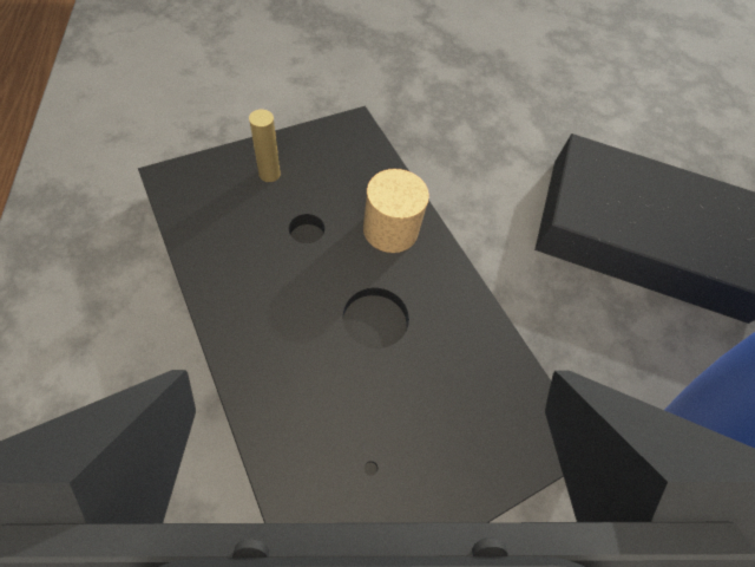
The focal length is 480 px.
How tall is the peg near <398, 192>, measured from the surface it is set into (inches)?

1.0

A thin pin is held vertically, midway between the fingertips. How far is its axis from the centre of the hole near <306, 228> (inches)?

3.9

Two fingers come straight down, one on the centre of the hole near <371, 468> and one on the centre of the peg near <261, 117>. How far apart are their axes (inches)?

5.6

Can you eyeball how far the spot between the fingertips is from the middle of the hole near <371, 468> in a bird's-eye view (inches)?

0.4

